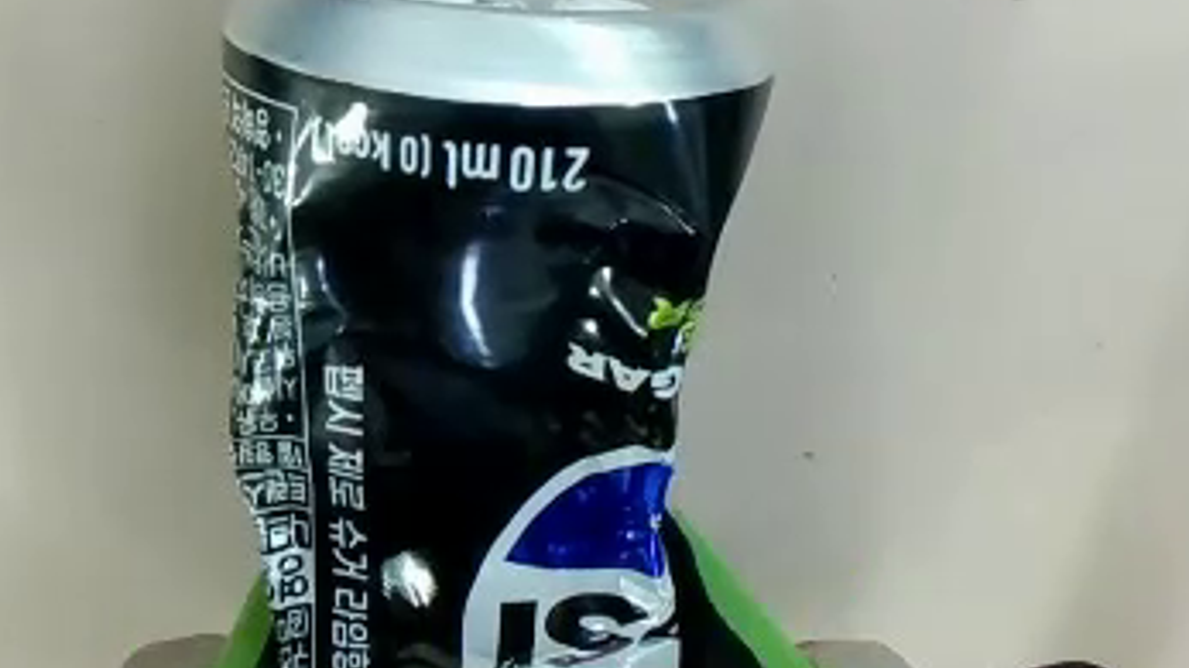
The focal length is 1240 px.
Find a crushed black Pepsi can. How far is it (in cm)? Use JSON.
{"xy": [491, 125], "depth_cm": 9.6}
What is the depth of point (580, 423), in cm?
10.4
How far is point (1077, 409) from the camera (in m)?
0.156
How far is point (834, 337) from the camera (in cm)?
15.2
